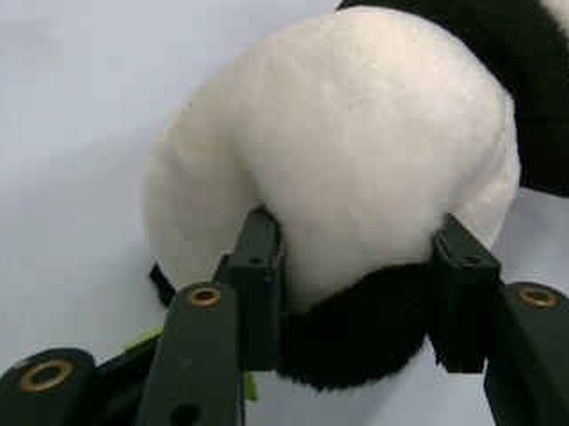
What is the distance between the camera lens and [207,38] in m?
0.285

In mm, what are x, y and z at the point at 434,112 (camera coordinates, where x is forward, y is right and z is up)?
(100, 40, 27)

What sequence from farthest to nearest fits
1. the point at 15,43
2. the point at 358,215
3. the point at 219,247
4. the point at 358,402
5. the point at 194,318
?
1. the point at 15,43
2. the point at 358,402
3. the point at 219,247
4. the point at 358,215
5. the point at 194,318

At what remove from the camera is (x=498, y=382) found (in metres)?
0.067

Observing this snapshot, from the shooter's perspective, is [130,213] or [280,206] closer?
[280,206]

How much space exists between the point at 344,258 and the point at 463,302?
2.7cm

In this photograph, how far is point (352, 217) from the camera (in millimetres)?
86

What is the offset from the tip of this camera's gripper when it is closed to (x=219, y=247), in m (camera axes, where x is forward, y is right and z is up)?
(0.008, -0.038, -0.003)

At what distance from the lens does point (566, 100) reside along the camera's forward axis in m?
0.131

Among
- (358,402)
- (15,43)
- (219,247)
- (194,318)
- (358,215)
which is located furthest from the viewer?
(15,43)

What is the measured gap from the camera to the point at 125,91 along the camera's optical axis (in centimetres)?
22.8

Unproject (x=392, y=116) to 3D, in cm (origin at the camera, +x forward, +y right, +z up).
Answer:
(10.0, 2.9, 2.6)

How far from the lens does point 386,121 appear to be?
0.100 meters

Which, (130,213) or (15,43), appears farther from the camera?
(15,43)

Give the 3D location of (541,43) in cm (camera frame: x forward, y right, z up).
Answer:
(12.6, 8.8, 5.9)

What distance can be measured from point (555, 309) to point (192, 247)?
3.93 inches

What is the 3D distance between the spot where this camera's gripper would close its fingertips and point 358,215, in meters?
0.028

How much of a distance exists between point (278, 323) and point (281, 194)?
0.097ft

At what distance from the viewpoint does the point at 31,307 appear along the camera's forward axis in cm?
14.9

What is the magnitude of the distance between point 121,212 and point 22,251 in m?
0.040

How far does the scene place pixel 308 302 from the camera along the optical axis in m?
0.095

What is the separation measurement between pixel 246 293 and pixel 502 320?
0.154ft

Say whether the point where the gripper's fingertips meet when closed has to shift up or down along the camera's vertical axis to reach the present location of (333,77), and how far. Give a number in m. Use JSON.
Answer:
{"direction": "up", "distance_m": 0.043}

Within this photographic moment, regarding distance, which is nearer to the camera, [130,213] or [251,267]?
[251,267]

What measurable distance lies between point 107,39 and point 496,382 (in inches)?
10.77

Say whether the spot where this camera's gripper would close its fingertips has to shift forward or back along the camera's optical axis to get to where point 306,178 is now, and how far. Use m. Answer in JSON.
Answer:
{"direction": "back", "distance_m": 0.025}

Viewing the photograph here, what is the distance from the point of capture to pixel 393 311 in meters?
0.083
